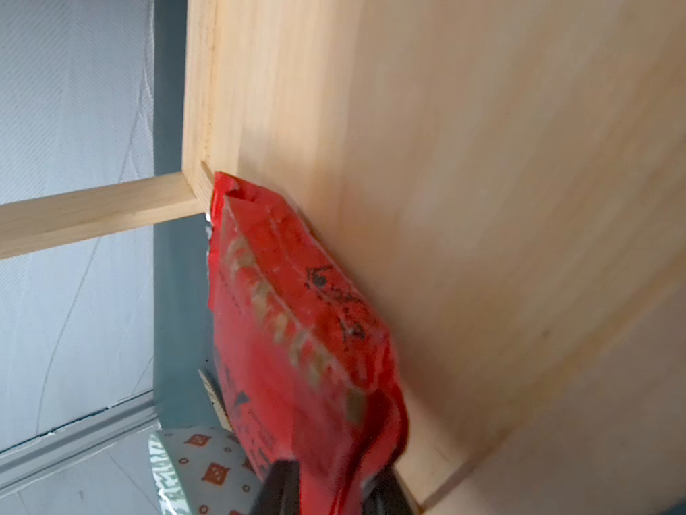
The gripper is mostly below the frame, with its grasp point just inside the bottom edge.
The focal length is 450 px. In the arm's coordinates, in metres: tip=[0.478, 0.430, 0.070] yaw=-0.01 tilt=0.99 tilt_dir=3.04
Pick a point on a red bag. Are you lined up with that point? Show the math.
Red bag: pixel (301, 339)
Going straight down, the gripper lands at: (424, 426)
Offset right in the image ≈ -0.011 m
Offset up in the image ≈ 0.027 m
Image right, in the arm's axes = (cos(yaw), sin(yaw)) = (cos(-0.01), sin(-0.01)) = (1.000, -0.010)
Image up, in the arm's axes = (-sin(yaw), cos(yaw)) = (0.010, 1.000)
Move = offset right × image right + offset up × image up = -0.011 × (1.000, -0.010) + 0.027 × (0.010, 1.000) = (-0.011, 0.027) m
Target = tip + move = (0.478, 0.430) + (-0.011, 0.027) = (0.467, 0.457) m
Distance to move = √((-0.011)² + 0.027²) = 0.029 m
Lined up (within 0.02 m)? 0.029 ≥ 0.02, so no
